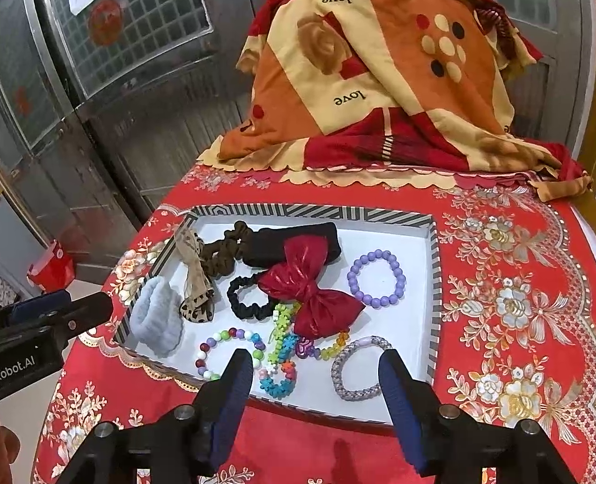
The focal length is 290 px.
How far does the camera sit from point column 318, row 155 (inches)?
About 18.5 inches.
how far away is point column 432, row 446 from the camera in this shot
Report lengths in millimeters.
About 53 millimeters.
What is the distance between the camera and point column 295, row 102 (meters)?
About 0.511 meters.
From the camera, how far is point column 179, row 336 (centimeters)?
About 28.8 centimeters.
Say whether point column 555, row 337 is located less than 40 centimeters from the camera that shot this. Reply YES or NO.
YES.
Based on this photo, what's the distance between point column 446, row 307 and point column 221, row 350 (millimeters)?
About 236 millimeters.
